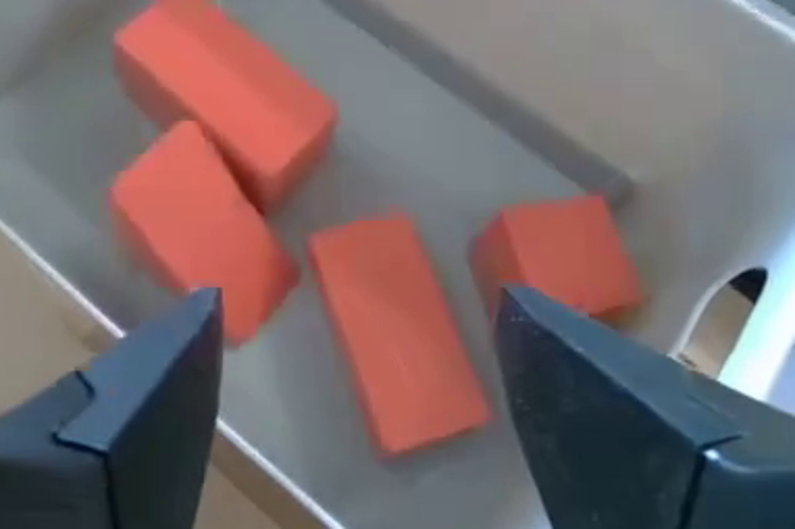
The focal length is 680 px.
If sunlight bounced off a mirror at the orange block at <421, 394> and landed on the red block at <198, 236>, which way in the frame would the reflected light travel, right or left?
Left.

After swapping the red block at <198, 236> with the orange block at <421, 394>, is the red block at <198, 236> on the left or right side of the orange block at <421, 394>, as seen by the camera?
Right.

If rows were numbered upward starting from the bottom edge, which of the orange block at <421, 394> or the red block at <198, 236> would be in a higher-numbered row?
The red block.

